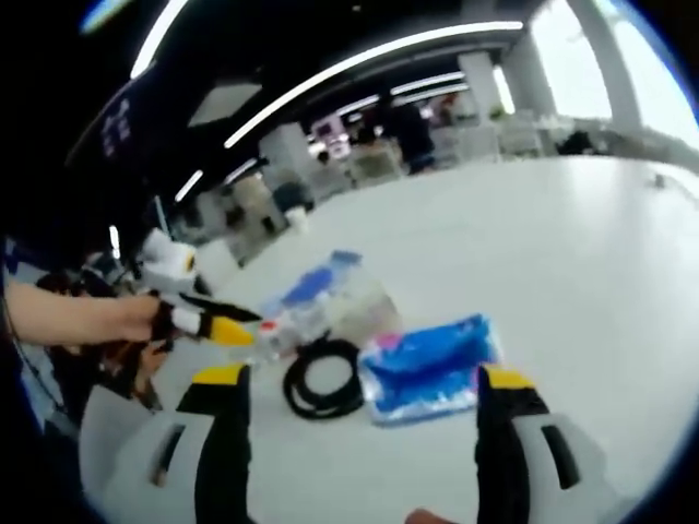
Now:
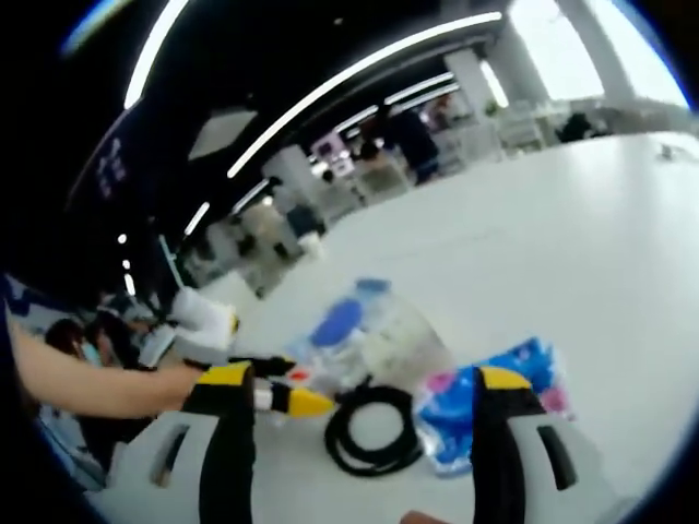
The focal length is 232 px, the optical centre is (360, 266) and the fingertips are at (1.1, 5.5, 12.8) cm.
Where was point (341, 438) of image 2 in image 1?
[297, 384]
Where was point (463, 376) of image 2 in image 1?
[410, 339]
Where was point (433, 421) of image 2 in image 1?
[376, 372]
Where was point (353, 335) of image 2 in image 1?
[320, 297]
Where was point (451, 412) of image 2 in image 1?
[394, 366]
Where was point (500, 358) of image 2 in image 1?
[446, 328]
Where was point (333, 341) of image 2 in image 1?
[302, 301]
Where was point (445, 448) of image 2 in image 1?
[384, 397]
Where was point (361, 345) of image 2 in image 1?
[326, 305]
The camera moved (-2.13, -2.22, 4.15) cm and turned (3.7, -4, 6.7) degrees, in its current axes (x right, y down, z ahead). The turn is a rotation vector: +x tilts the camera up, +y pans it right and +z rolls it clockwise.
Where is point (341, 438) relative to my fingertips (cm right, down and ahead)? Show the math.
Same point in image 1: (297, 384)
Lens distortion: too large to triangulate
Depth: about 20.2 cm
Right of the camera: about -2.1 cm
Down from the camera: about 18.8 cm
Offset = (right, down, depth) - fingertips = (-2.1, 18.8, 20.2) - (1.1, 5.5, 12.8) = (-3.2, 13.3, 7.4) cm
Between the fingers? no
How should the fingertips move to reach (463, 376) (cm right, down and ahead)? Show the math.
Same point in image 1: (410, 339)
Lens distortion: too large to triangulate
Depth: about 19.6 cm
Right of the camera: about 10.3 cm
Down from the camera: about 10.9 cm
Offset = (right, down, depth) - fingertips = (10.3, 10.9, 19.6) - (1.1, 5.5, 12.8) = (9.2, 5.4, 6.8) cm
Between the fingers? no
